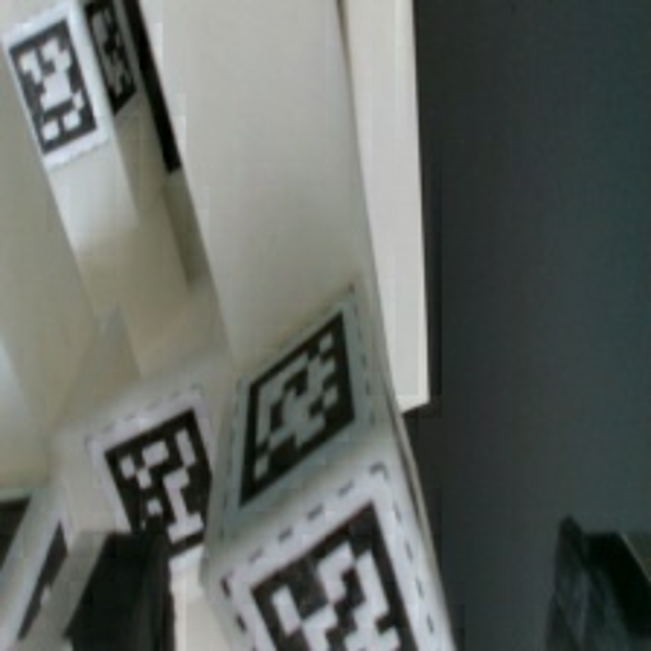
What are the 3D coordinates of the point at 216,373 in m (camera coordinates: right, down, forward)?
(-0.024, 0.006, 0.099)

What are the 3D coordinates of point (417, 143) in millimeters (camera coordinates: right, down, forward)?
(31, -35, 162)

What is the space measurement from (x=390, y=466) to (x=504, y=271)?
161 mm

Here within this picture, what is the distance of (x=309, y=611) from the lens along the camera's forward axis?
0.074 meters

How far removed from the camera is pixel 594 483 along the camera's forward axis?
0.811ft

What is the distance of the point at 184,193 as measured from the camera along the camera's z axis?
0.608 feet

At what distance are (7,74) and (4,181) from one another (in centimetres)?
1.5

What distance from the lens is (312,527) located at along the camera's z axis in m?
0.070

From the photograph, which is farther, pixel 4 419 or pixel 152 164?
pixel 152 164

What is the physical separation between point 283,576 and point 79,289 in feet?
0.256

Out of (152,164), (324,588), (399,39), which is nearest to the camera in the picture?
(324,588)

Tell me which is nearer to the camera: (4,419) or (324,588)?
(324,588)

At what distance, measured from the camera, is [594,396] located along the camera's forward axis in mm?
233

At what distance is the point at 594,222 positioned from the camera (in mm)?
209

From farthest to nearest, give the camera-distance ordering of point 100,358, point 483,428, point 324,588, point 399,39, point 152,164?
1. point 483,428
2. point 152,164
3. point 399,39
4. point 100,358
5. point 324,588

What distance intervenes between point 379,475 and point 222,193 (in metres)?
0.042

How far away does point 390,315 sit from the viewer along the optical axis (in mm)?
180

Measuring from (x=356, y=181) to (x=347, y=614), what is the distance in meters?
0.044

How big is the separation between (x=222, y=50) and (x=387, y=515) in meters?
0.052

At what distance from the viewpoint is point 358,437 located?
0.230 ft

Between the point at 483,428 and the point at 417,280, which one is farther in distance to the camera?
the point at 483,428

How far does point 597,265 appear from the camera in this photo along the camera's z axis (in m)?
0.214

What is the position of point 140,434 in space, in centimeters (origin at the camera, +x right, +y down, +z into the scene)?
(-4.1, 1.4, 10.0)
